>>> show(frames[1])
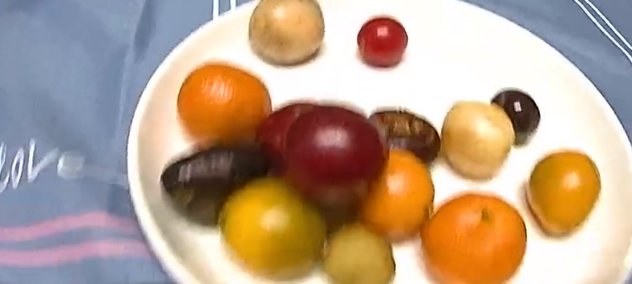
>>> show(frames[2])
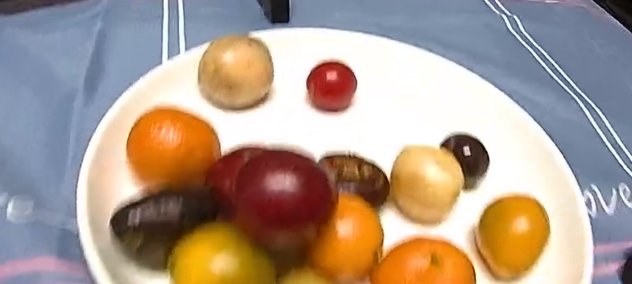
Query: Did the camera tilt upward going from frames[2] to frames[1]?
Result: No.
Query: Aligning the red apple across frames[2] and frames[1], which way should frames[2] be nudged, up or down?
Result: Up.
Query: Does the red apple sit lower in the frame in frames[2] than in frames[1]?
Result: Yes.
